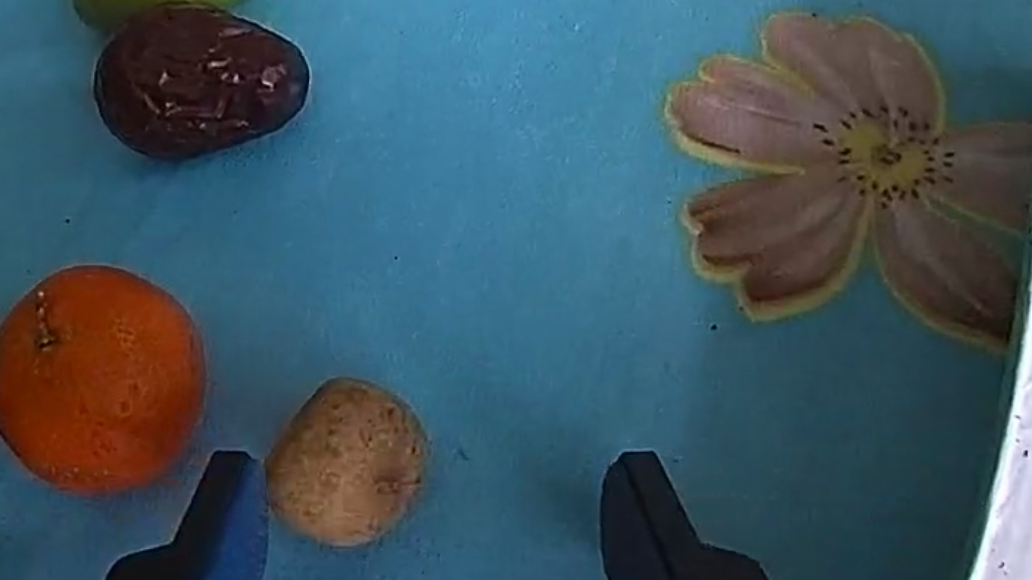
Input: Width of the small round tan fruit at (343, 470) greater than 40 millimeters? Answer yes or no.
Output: no
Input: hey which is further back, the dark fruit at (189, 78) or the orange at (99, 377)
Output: dark fruit
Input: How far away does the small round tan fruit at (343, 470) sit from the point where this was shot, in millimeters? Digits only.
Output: 123
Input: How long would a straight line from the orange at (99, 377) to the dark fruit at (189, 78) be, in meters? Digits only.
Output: 0.066
